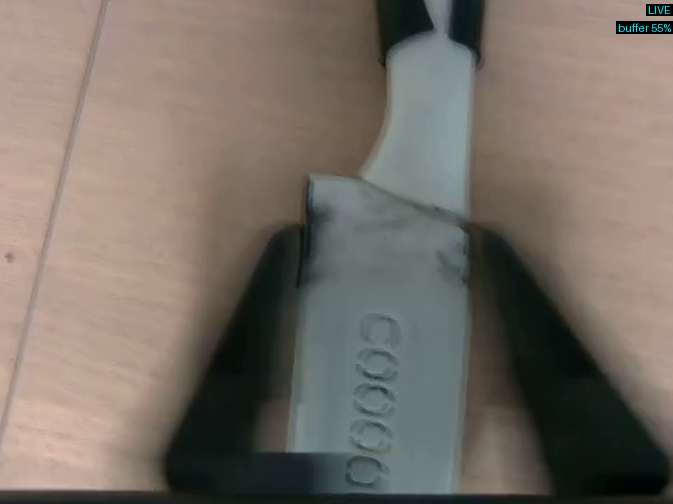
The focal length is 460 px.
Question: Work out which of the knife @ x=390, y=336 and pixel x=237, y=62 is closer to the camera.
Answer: the knife @ x=390, y=336

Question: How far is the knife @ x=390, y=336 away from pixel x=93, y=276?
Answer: 9.7 centimetres

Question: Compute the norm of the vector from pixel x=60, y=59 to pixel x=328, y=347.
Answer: 13.5 centimetres

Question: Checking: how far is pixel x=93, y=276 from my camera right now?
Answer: 14.8 centimetres

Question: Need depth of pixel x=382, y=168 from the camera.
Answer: 12.7 centimetres

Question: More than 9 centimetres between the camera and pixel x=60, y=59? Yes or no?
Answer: yes

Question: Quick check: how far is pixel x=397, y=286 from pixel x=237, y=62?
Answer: 9.7 centimetres

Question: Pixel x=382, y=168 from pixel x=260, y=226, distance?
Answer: 4.6 centimetres

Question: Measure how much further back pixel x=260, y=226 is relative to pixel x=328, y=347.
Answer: 2.9 centimetres

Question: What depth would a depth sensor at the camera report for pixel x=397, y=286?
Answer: 12.2 centimetres

